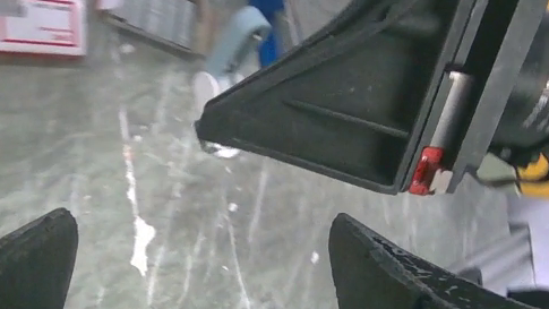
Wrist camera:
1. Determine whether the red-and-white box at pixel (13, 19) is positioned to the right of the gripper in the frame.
no
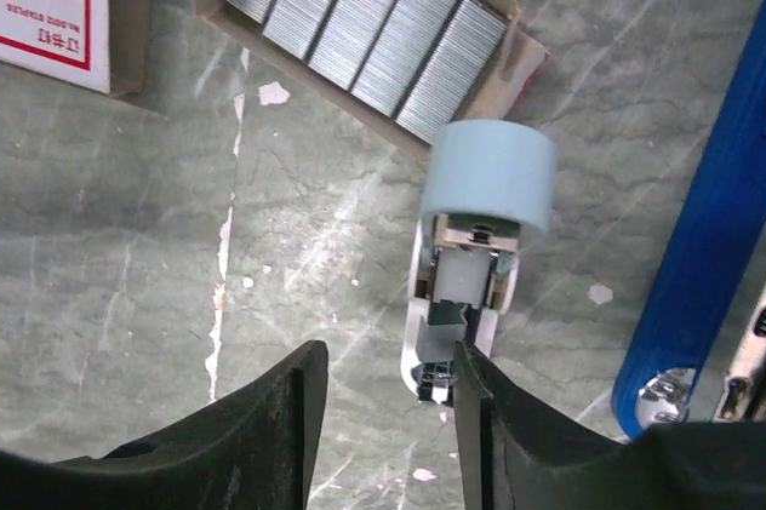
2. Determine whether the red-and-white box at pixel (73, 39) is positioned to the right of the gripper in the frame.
no
